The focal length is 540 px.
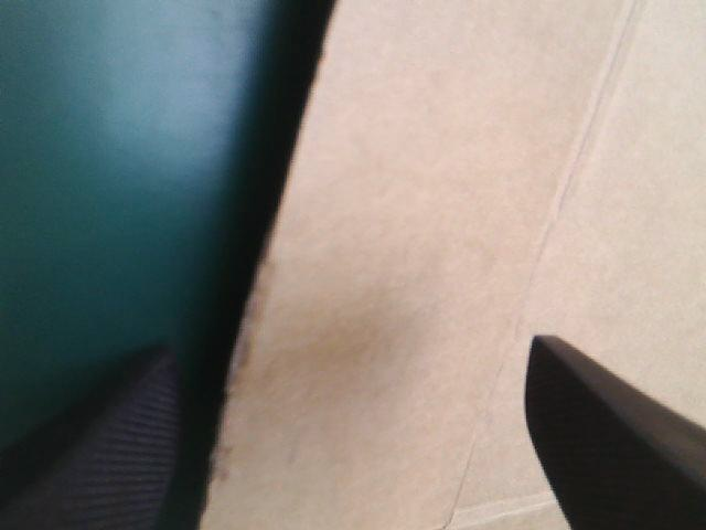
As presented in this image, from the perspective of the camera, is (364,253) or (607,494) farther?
(364,253)

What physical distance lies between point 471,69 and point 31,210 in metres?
0.10

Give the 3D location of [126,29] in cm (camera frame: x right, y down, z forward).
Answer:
(-3.8, -3.6, 9.5)

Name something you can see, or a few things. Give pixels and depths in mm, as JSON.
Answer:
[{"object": "box", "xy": [441, 220], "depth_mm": 138}]

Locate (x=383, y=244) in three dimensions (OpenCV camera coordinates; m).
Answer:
(0.008, 0.002, 0.130)

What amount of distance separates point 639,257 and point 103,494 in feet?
0.59

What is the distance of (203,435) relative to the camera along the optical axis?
0.426ft

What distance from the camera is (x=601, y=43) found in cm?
14.8

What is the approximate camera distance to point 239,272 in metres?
0.12

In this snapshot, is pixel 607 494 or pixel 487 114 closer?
pixel 607 494

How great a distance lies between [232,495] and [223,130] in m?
0.08

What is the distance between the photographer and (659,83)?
166 millimetres

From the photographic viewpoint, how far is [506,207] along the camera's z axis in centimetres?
15.0

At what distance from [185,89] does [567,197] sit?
11.4cm

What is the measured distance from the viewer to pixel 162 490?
0.11 m

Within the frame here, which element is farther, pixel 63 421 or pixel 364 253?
pixel 364 253

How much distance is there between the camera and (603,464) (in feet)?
0.29

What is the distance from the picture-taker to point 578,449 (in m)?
0.10
